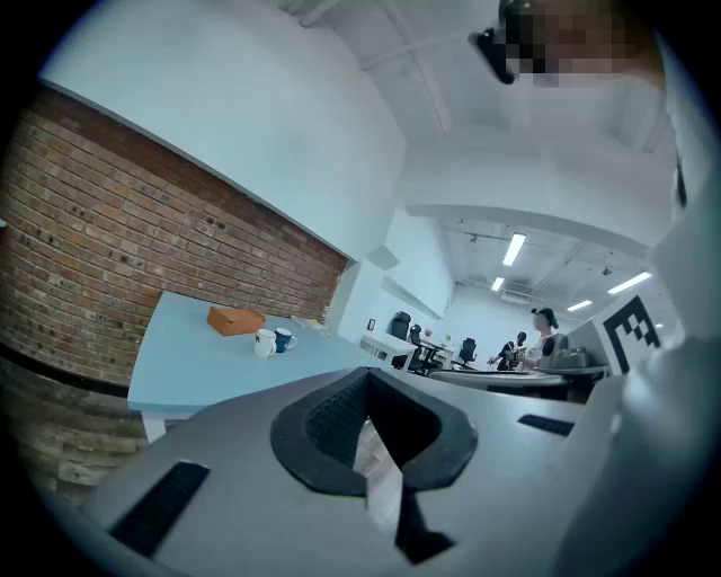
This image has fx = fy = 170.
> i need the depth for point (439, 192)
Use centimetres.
137.2 centimetres
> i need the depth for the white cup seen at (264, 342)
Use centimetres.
55.2 centimetres
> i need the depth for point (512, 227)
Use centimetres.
217.5 centimetres
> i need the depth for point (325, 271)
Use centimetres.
145.2 centimetres
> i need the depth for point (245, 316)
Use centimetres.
70.4 centimetres
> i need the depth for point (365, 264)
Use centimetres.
155.7 centimetres
